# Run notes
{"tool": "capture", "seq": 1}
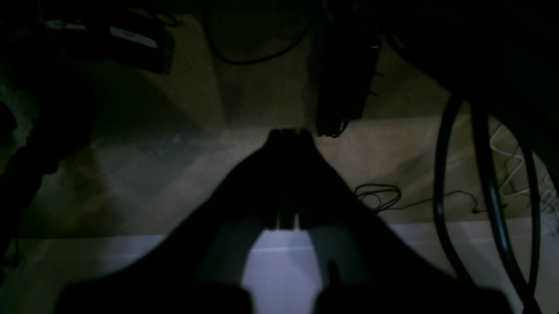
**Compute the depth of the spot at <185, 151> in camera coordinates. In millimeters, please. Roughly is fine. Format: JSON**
{"answer_mm": 856}

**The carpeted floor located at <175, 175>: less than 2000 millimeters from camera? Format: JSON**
{"answer": true}

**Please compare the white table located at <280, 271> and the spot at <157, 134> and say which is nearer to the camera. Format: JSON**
{"answer": "spot at <157, 134>"}

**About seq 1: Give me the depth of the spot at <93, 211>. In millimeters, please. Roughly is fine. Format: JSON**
{"answer_mm": 1117}

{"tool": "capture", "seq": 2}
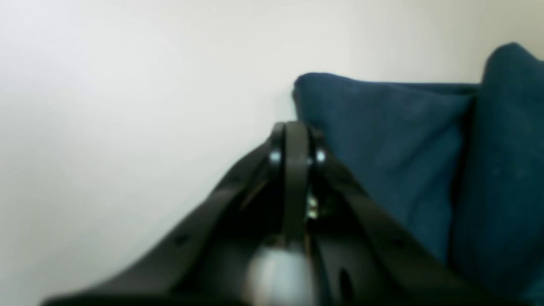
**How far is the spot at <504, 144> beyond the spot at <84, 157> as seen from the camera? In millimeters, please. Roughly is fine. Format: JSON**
{"answer_mm": 38}

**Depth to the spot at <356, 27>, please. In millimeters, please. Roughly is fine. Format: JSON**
{"answer_mm": 161}

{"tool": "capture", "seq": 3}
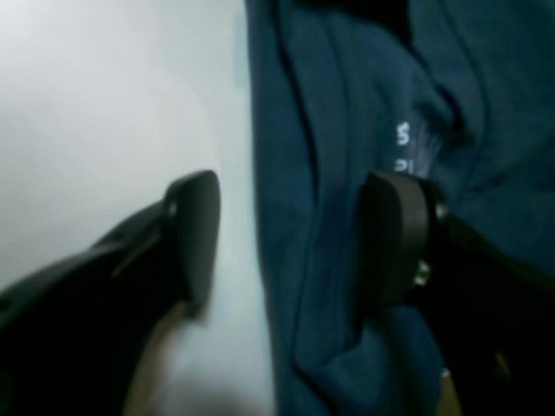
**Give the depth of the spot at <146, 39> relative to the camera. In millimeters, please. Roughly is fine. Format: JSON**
{"answer_mm": 119}

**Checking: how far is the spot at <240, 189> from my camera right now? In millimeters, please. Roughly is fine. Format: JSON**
{"answer_mm": 126}

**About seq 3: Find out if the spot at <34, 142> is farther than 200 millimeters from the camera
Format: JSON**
{"answer": false}

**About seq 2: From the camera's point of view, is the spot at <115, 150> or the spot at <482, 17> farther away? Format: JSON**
{"answer": "spot at <482, 17>"}

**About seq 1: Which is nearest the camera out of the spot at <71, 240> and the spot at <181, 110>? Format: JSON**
{"answer": "spot at <181, 110>"}

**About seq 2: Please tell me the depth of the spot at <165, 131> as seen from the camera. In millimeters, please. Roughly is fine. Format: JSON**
{"answer_mm": 123}

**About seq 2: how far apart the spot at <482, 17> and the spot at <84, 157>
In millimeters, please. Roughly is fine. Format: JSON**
{"answer_mm": 275}

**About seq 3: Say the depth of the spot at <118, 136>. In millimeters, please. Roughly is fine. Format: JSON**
{"answer_mm": 115}

